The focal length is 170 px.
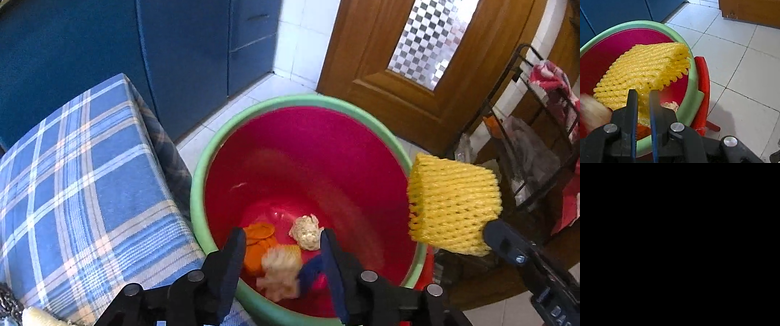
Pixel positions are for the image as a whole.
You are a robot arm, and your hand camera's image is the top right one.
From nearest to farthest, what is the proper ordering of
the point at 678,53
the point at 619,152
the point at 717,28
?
the point at 619,152
the point at 678,53
the point at 717,28

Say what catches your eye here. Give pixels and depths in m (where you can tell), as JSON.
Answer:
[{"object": "tiled floor", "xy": [750, 61], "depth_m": 0.863}, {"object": "red stool", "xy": [703, 69], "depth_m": 0.274}, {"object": "yellow foam net", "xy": [644, 72]}]

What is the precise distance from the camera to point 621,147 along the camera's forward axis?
0.071 m

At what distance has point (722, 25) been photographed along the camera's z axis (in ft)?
3.489

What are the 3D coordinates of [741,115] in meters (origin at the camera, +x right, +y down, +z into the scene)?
(0.276, 0.154, 0.713)

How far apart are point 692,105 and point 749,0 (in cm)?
90.2

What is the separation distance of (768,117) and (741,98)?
0.162m

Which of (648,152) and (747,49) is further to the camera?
(747,49)

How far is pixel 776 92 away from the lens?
732mm

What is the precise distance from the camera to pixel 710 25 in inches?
42.87

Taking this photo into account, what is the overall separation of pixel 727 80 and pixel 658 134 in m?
0.786

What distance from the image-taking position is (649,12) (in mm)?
1023

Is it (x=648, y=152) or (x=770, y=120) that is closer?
(x=648, y=152)

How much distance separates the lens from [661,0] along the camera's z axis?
3.454 feet

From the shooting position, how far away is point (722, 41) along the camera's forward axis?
0.988 metres

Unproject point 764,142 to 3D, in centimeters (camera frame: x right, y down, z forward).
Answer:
(35.9, 26.2, 62.1)

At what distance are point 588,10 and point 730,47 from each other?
0.795m

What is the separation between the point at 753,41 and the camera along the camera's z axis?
0.933m
